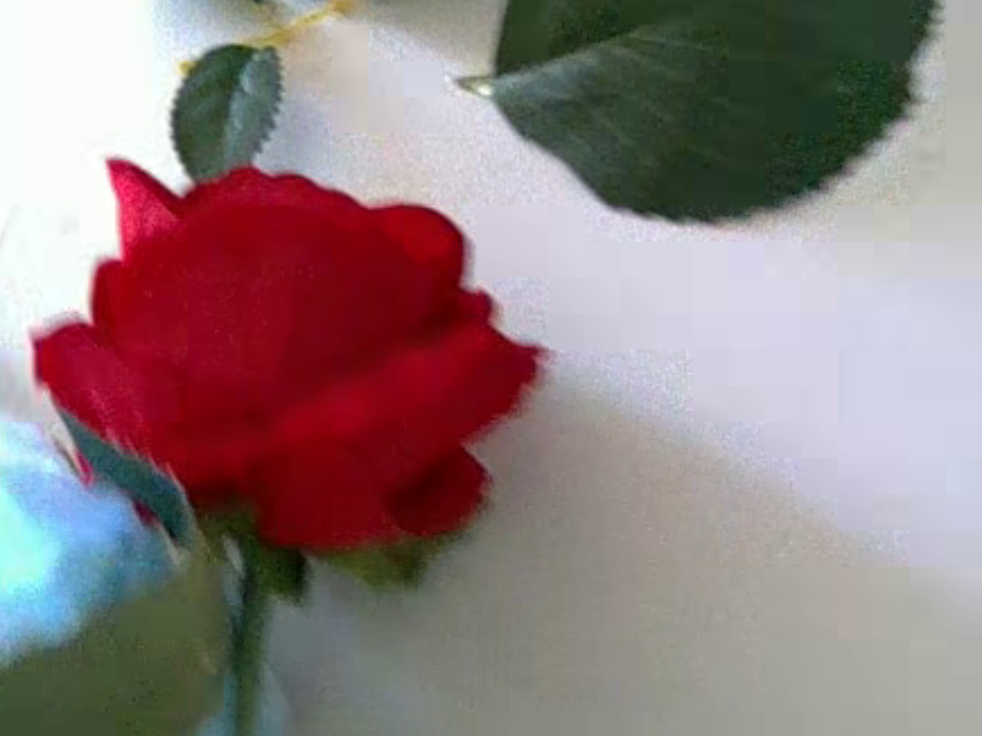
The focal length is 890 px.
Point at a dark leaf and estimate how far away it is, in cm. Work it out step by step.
Location: (224, 109)
Opposite edges: (172, 112), (276, 112)
Size in the image = 276 - 172 = 104 px
True size: about 2.7 cm
Depth = focal length * true size / size in the image = 890 * 2.7 / 104 = 23.1 cm
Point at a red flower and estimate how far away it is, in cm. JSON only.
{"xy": [326, 369], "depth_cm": 13.7}
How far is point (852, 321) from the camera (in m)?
0.18
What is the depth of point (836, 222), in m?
0.19
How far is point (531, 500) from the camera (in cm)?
18.8
